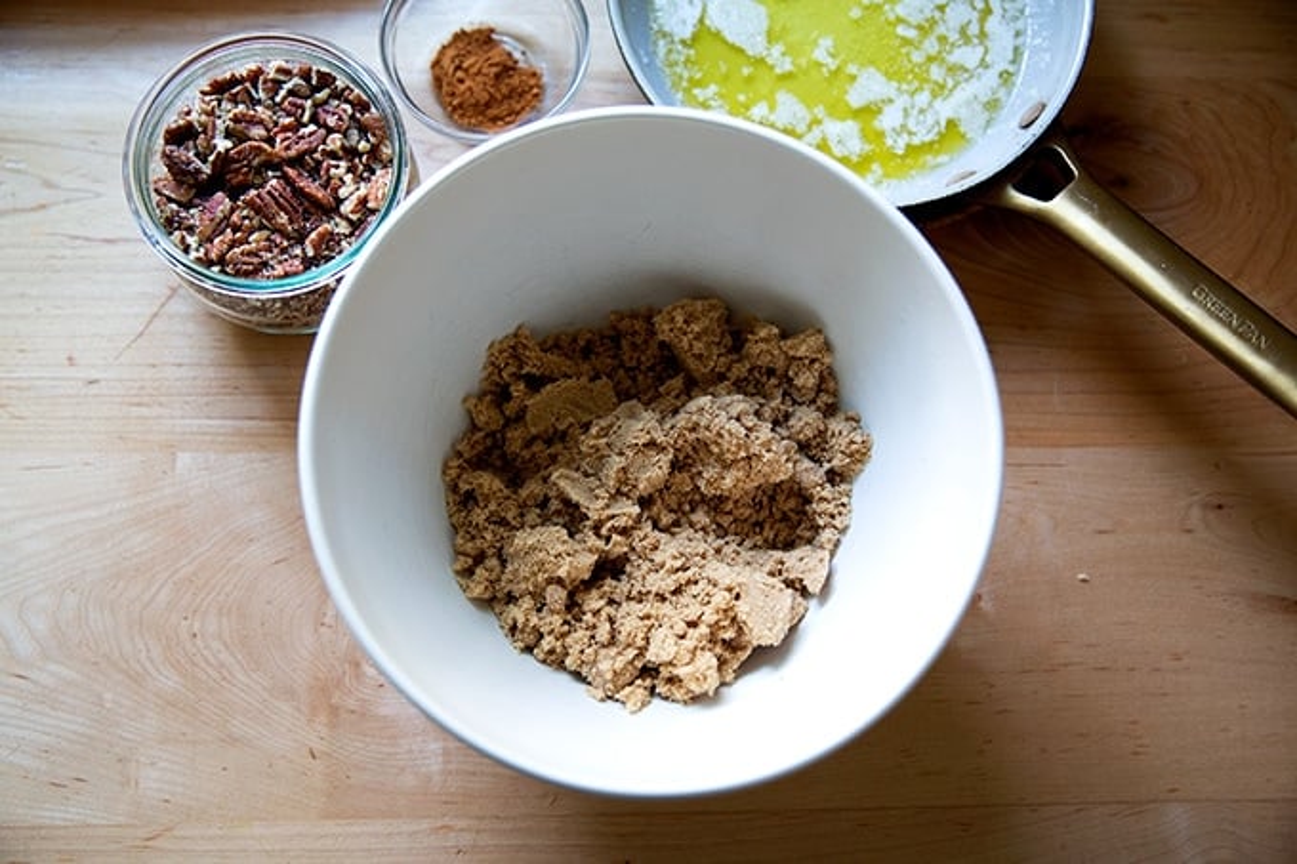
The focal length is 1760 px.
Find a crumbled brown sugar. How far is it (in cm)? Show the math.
Position in the image: (653, 494)
Edges: (466, 594), (836, 395)
Apparent size = √((836 - 466)² + (594 - 395)²) = 420 px
Real size ≈ 14.1 cm
Depth = focal length × real size / apparent size = 1760 × 14.1 / 420 = 59.1 cm
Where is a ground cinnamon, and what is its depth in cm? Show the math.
Position in the image: (485, 81)
Edges: (439, 50), (529, 113)
Apparent size = √((529 - 439)² + (113 - 50)²) = 110 px
Real size ≈ 4.2 cm
Depth = focal length × real size / apparent size = 1760 × 4.2 / 110 = 67.2 cm
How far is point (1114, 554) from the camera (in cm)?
65.7
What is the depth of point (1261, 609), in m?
0.657
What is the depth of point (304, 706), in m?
0.636
